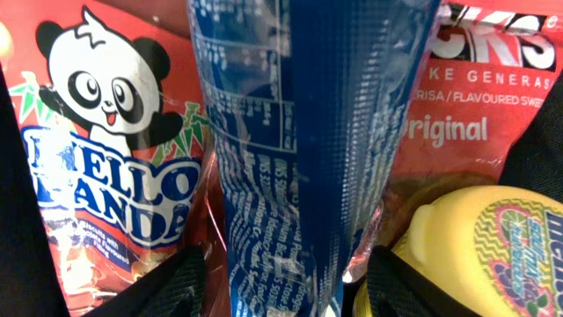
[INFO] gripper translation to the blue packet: 0.2 in right, 2.6 in up, 0.9 in back
